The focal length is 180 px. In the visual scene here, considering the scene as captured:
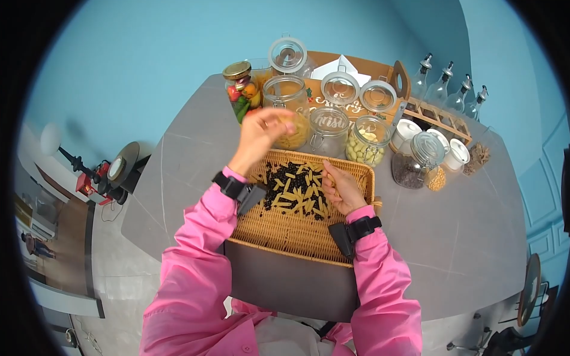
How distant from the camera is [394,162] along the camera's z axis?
454 mm

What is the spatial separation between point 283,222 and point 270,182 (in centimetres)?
10.6

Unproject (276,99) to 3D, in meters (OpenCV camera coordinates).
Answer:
(-0.020, -0.168, 0.366)

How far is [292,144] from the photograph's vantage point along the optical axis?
0.498m

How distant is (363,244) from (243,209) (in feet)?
0.775

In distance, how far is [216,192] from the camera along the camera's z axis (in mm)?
304

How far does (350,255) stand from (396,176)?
266 mm

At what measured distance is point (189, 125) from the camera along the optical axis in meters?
0.655

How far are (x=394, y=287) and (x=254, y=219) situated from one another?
344 millimetres

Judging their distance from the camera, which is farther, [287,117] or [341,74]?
[341,74]

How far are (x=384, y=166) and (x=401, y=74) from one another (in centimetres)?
28.2

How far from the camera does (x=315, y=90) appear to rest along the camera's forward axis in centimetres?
43.9

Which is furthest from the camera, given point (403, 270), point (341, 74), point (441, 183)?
point (441, 183)

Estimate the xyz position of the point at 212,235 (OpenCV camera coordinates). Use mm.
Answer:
(-134, 103, 309)

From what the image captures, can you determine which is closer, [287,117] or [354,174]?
[287,117]

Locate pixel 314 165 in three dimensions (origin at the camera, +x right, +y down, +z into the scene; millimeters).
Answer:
(75, -31, 461)

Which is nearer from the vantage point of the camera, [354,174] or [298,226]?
[298,226]

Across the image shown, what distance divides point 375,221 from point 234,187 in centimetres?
26.2

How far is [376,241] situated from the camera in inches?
11.35

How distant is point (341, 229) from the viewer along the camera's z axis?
333 mm

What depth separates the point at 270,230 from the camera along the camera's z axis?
423 millimetres

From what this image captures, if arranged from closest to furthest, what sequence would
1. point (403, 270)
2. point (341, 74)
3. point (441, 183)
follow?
point (403, 270) < point (341, 74) < point (441, 183)

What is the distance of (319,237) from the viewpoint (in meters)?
0.402
